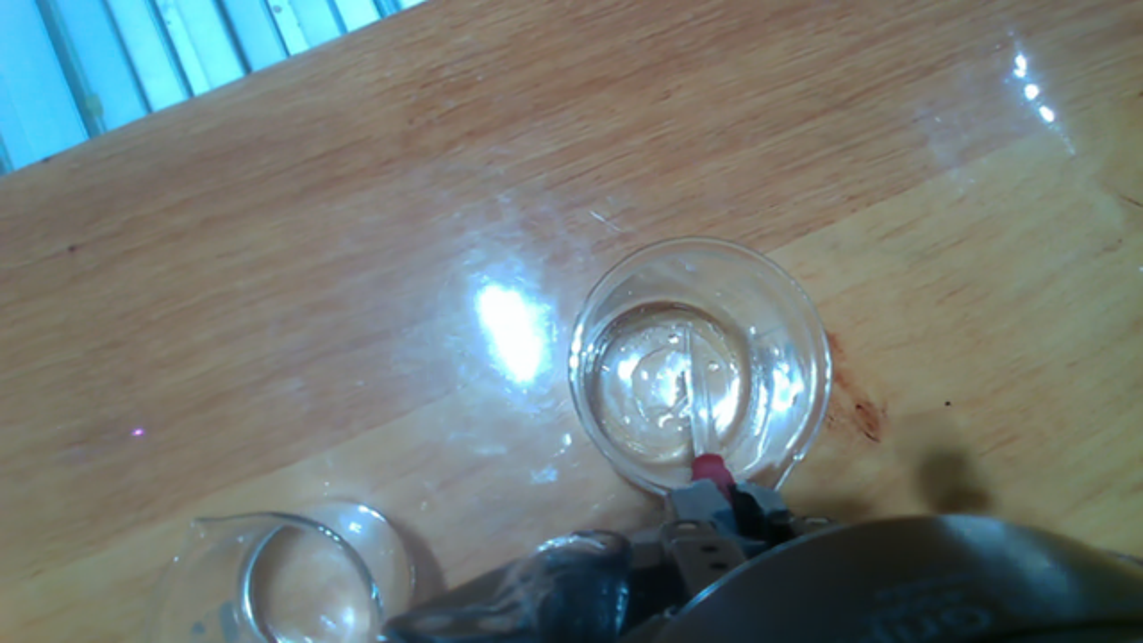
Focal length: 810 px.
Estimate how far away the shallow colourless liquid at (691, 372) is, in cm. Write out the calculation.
True span ≈ 7.0 cm
Opposite edges: (592, 409), (746, 352)
Span in the image = sqrt((746 - 592)^2 + (409 - 352)^2) = 164 px
Distance from the camera = focal length * true span / span in the image = 810 * 7.0 / 164 = 34.6 cm
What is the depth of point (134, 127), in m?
0.354
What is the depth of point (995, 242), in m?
0.356
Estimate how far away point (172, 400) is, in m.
0.340
